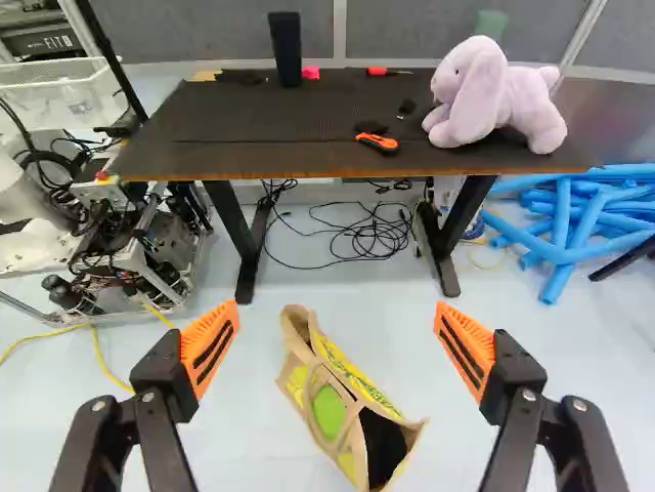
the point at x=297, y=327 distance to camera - 72 centimetres
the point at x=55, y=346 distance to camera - 91 centimetres
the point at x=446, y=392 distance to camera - 83 centimetres
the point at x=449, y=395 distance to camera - 82 centimetres
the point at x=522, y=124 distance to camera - 53 centimetres
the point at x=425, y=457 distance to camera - 72 centimetres
